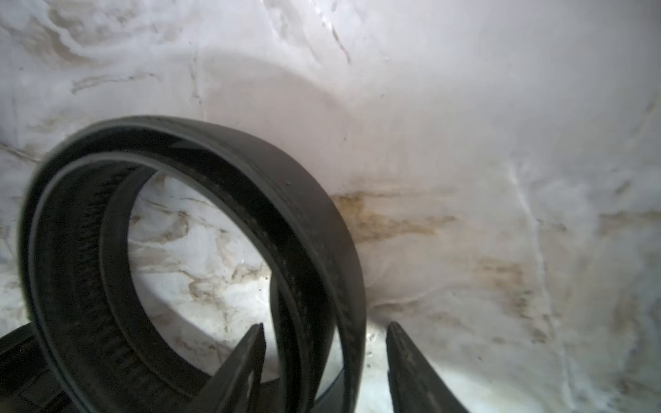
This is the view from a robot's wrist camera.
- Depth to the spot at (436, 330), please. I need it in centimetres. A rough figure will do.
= 9
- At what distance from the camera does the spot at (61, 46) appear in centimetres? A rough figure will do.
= 11
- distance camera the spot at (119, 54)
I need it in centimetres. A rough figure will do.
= 11
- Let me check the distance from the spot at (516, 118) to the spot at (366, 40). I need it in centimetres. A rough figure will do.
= 5
